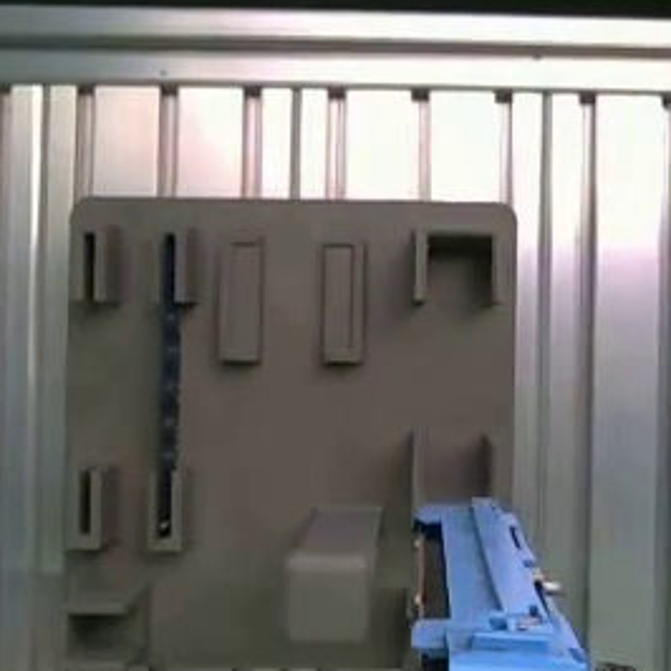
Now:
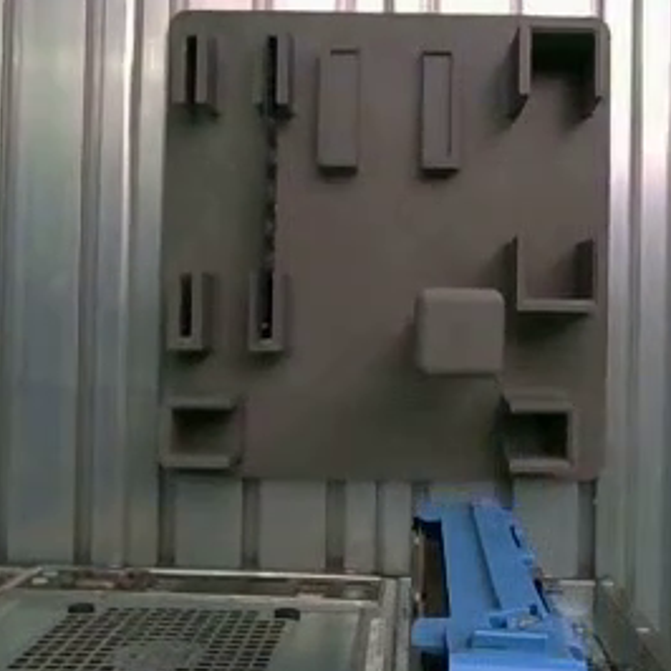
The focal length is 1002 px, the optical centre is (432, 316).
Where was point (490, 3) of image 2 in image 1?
[397, 186]
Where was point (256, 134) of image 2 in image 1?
[156, 329]
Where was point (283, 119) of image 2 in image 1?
[185, 311]
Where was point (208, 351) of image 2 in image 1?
[109, 545]
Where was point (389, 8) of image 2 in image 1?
[294, 193]
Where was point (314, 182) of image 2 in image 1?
[216, 374]
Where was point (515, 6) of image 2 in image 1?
[423, 189]
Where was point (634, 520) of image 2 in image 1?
out of view
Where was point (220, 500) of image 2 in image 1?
out of view
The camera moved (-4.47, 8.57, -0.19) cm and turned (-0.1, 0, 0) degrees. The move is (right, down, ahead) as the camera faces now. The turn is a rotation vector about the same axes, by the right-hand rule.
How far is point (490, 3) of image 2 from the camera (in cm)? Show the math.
In image 1: (397, 186)
Lens distortion: small
With the camera's turn undone = (397, 186) rotated by (0.1, 0, 0) degrees = (397, 184)
Disparity in y = 184 - 3 = 181 px
Pixels from centre = 184 - 316 = -132 px
Depth = (focal length * move down - pixels from centre * move ahead) / disparity = (1002 * 8.57 - (-132) * (-0.19)) / 181 = (8587.14 - 25.08) / 181 = 8562.06 / 181 = 47.3 cm
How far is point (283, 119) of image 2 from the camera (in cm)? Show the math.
In image 1: (185, 311)
Lens distortion: small
With the camera's turn undone = (185, 311) rotated by (0.1, 0, 0) degrees = (185, 309)
Disparity in y = 309 - 119 = 190 px
Pixels from centre = 309 - 316 = -7 px
Depth = (focal length * move down - pixels from centre * move ahead) / disparity = (1002 * 8.57 - (-7) * (-0.19)) / 190 = (8587.14 - 1.33) / 190 = 8585.81 / 190 = 45.2 cm
